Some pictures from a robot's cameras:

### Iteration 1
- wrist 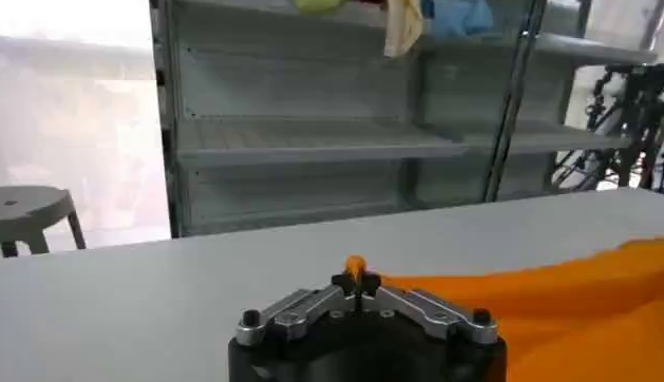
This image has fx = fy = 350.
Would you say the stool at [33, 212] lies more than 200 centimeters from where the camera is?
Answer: No
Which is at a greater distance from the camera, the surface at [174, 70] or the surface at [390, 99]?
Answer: The surface at [390, 99]

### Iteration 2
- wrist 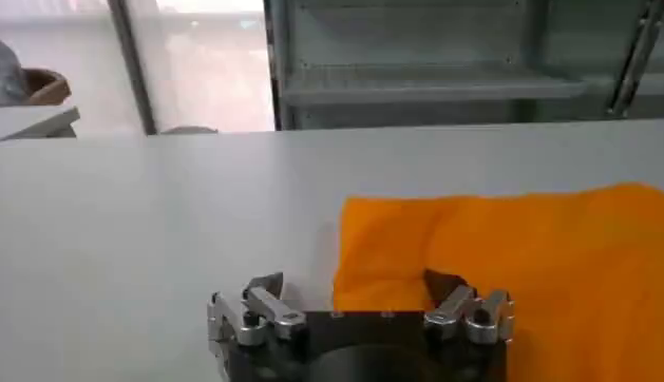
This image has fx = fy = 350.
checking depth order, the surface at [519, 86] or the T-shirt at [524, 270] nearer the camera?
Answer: The T-shirt at [524, 270]
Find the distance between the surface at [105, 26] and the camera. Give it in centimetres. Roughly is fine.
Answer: 145 centimeters
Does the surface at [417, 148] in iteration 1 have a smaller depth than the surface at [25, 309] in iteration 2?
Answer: No
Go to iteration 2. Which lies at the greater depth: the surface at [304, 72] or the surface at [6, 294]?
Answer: The surface at [304, 72]
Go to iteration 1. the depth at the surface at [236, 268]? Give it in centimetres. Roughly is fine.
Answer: 31 centimeters
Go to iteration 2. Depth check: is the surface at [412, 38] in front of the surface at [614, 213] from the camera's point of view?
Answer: No
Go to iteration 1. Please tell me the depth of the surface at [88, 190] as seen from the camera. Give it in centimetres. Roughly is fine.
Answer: 128 centimeters
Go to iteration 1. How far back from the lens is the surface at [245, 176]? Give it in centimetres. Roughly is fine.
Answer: 125 centimeters
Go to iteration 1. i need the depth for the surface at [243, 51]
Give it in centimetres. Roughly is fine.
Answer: 113 centimeters
